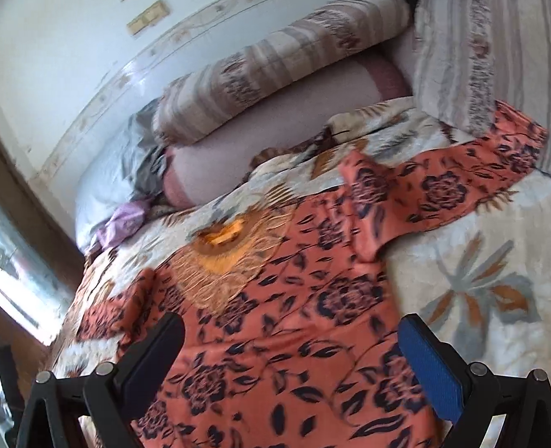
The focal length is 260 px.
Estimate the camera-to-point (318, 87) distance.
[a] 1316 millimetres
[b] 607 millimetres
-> b
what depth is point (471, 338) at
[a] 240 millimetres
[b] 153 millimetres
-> b
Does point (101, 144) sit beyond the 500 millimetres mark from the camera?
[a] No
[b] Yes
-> b
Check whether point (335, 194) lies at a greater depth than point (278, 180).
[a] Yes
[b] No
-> b
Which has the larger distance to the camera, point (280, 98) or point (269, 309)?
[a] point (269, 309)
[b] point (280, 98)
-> b
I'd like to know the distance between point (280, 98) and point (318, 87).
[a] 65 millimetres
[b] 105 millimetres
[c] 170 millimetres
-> b
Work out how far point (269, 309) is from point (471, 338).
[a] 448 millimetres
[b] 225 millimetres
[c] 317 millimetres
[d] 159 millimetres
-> b
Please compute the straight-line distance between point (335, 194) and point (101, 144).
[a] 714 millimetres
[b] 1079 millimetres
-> b
